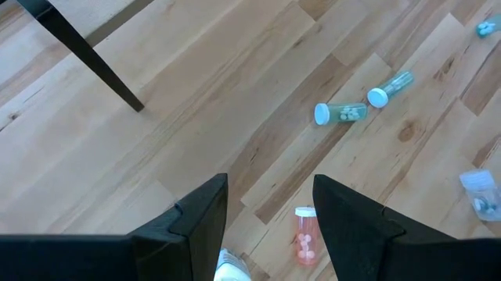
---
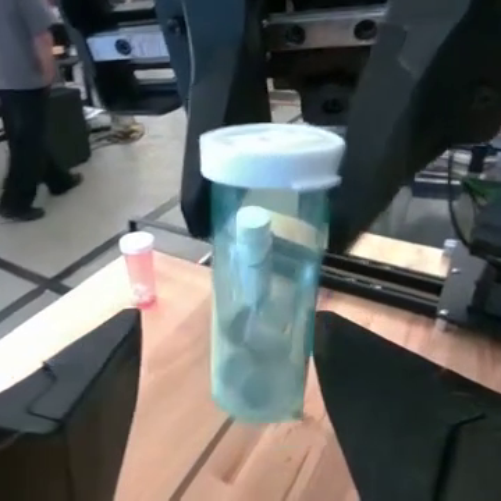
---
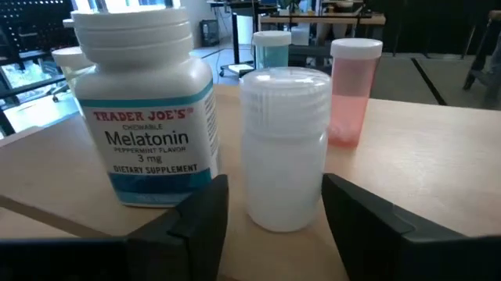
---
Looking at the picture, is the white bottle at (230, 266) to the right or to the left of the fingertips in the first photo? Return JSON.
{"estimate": "left"}
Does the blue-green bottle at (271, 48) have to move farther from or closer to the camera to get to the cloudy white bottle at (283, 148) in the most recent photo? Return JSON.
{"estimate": "closer"}
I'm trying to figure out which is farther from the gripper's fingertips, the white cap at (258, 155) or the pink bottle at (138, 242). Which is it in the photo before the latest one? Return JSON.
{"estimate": "pink bottle"}
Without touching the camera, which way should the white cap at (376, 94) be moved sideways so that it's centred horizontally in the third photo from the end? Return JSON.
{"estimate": "left"}
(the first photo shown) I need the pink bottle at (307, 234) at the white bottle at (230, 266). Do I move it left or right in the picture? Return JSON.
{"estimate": "left"}
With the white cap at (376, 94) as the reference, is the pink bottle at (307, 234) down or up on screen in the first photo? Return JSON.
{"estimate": "down"}
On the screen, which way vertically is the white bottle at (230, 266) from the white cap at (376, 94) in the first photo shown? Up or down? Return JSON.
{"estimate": "down"}
